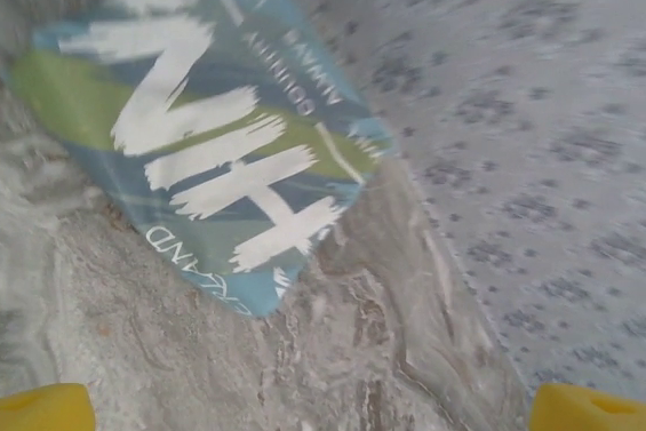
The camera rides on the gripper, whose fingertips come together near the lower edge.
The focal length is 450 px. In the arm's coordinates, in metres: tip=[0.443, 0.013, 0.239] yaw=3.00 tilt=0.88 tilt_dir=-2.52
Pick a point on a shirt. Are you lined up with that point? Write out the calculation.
Shirt: pixel (190, 138)
Going straight down, the gripper lands at: (62, 336)
Gap right in the image ≈ 0.059 m
Gap up in the image ≈ 0.123 m
Image right, in the arm's axes = (cos(yaw), sin(yaw)) = (cos(3.00), sin(3.00)) = (-0.990, 0.141)
Image up, in the arm's axes = (-sin(yaw), cos(yaw)) = (-0.141, -0.990)
Move = gap right * image right + gap up * image up = 0.059 * (-0.990, 0.141) + 0.123 * (-0.141, -0.990) = (-0.076, -0.113) m
Goal = tip + move = (0.443, 0.013) + (-0.076, -0.113) = (0.367, -0.100) m
Length of the move = sqrt((-0.076)^2 + (-0.113)^2) = 0.136 m
Lined up (within 0.02 m)? 0.136 >= 0.02, so no
